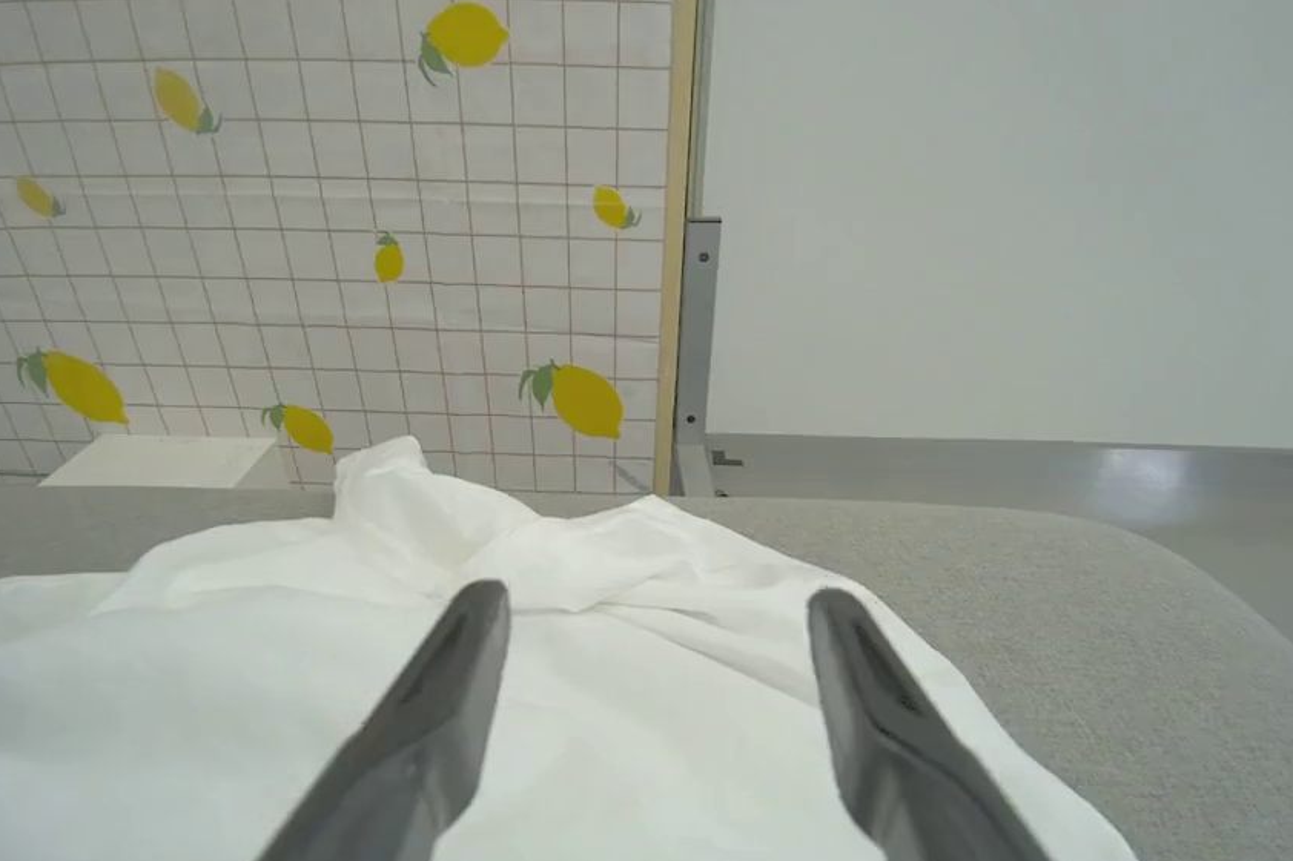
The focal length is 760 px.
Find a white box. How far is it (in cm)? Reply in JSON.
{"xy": [163, 459], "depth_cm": 87.5}
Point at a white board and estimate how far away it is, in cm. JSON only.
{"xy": [1109, 217], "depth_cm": 91.9}
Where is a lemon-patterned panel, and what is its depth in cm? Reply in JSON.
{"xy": [109, 217], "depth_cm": 77.3}
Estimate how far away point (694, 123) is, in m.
0.781
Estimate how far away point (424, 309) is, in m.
0.825
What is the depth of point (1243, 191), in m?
0.899
